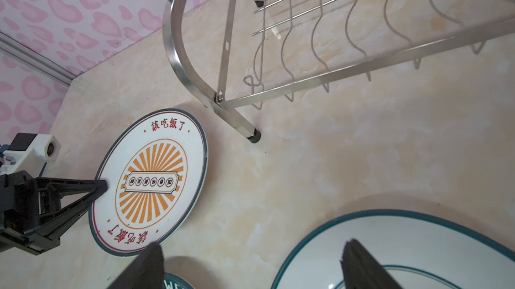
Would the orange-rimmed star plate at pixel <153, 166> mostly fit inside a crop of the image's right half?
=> no
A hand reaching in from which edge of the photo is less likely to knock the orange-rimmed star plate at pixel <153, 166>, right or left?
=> right
